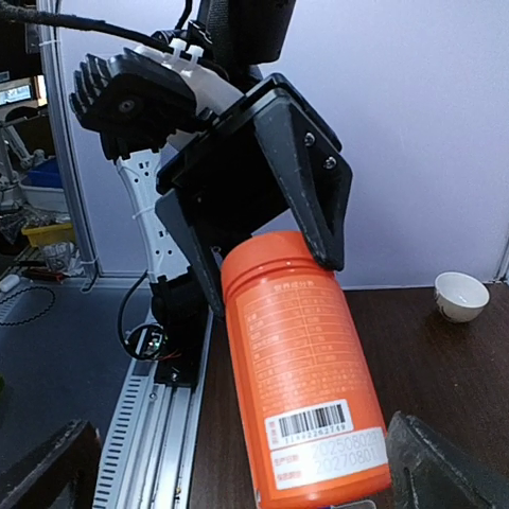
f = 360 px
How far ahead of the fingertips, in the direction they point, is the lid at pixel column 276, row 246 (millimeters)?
Approximately 66 millimeters.
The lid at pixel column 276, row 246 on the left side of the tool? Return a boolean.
False
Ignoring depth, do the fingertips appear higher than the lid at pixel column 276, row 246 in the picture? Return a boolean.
False.
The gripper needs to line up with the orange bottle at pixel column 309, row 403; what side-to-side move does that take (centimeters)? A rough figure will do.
2 centimeters to the right.
